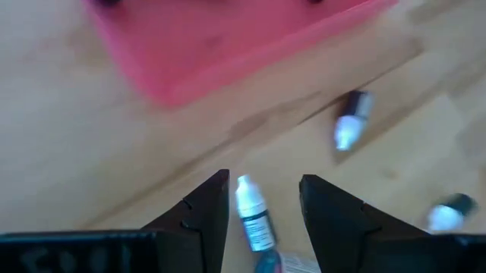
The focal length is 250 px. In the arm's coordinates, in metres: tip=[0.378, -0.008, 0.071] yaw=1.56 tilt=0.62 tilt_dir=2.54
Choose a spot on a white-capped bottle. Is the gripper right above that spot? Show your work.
White-capped bottle: at (254, 216)
Spot straight below the gripper: (225, 181)
Gap right in the picture ~ 0.014 m
Gap up in the picture ~ -0.022 m
Picture right, in the arm's axes = (cos(yaw), sin(yaw)) = (cos(1.56), sin(1.56)) = (0.011, 1.000)
Picture up, in the arm's axes = (-sin(yaw), cos(yaw)) = (-1.000, 0.011)
Move = gap right * picture right + gap up * picture up = 0.014 * (0.011, 1.000) + (-0.022) * (-1.000, 0.011) = (0.022, 0.014) m
New position = tip + move = (0.378, -0.008) + (0.022, 0.014) = (0.400, 0.006) m
Distance to move = sqrt(0.022**2 + 0.014**2) = 0.026 m
Lined up (within 0.02 m)? 0.026 >= 0.02, so no
